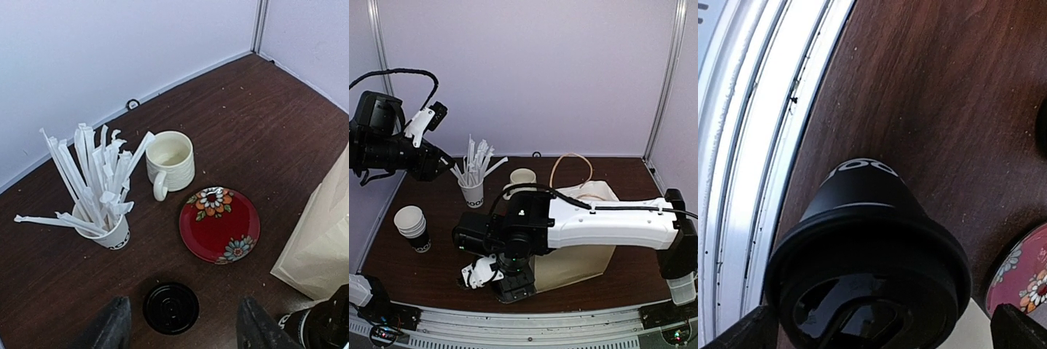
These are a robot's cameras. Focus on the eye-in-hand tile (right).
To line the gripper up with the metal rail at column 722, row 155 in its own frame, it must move 3.8 centimetres up.
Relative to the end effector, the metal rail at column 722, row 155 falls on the left.
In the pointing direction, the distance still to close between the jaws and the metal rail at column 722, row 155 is 10.1 centimetres.
